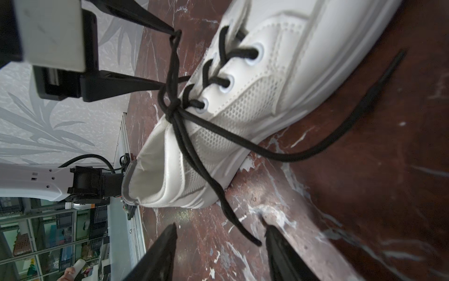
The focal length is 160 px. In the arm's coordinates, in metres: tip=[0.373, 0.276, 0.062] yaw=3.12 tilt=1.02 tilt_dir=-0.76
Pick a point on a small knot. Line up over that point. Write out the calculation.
Small knot: pixel (172, 107)
Spot straight below the gripper: (266, 214)
Offset right in the image ≈ -0.011 m
Offset up in the image ≈ 0.070 m
Image right, in the arm's axes = (cos(yaw), sin(yaw)) = (cos(3.12), sin(3.12)) = (-1.000, 0.022)
Image up, in the arm's axes = (-sin(yaw), cos(yaw)) = (-0.022, -1.000)
Move = offset right × image right + offset up × image up = -0.011 × (-1.000, 0.022) + 0.070 × (-0.022, -1.000) = (0.009, -0.070) m
Goal = tip + move = (0.373, 0.276) + (0.009, -0.070) = (0.382, 0.206) m
Distance to move = √(0.009² + (-0.070)²) = 0.071 m
Already lined up (within 0.02 m)? 0.071 ≥ 0.02, so no
